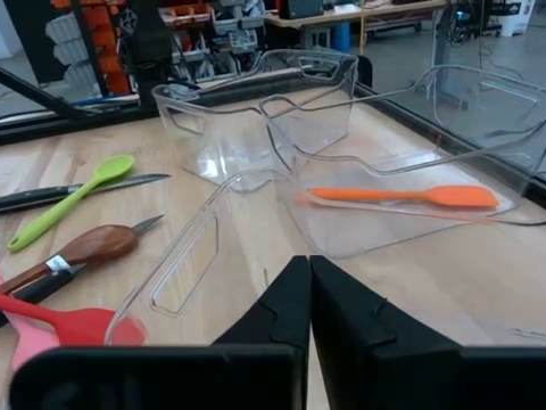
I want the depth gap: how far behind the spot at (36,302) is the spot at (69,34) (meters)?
2.155
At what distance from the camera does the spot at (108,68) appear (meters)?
2.585
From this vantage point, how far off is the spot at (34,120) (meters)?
0.689
